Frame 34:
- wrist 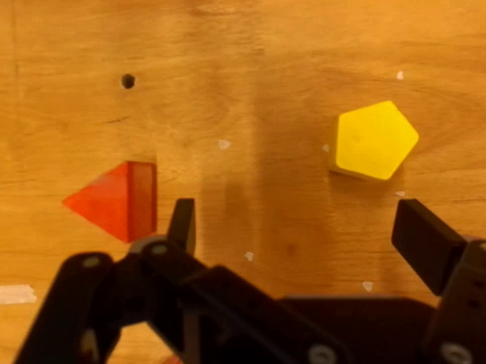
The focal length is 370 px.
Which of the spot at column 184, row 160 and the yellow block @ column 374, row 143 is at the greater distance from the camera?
The farther one is the spot at column 184, row 160.
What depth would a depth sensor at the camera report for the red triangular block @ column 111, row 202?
It's about 203mm away.
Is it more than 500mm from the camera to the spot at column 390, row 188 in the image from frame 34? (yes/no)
no
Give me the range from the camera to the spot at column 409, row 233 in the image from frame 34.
The spot at column 409, row 233 in the image from frame 34 sits about 151mm away.
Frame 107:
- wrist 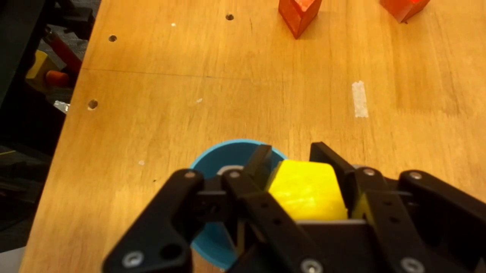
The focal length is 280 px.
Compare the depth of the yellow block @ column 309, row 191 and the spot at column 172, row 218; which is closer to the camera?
The spot at column 172, row 218 is closer.
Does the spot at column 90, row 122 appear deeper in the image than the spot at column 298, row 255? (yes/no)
yes
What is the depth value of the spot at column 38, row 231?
About 242mm from the camera.
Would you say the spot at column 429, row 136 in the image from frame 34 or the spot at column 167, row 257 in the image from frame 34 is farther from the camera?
The spot at column 429, row 136 in the image from frame 34, by depth.
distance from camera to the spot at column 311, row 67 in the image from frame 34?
Roughly 229mm.
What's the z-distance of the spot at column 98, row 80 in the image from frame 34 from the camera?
Roughly 245mm from the viewpoint.
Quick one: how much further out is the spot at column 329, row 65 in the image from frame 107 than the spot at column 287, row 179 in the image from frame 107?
167mm.
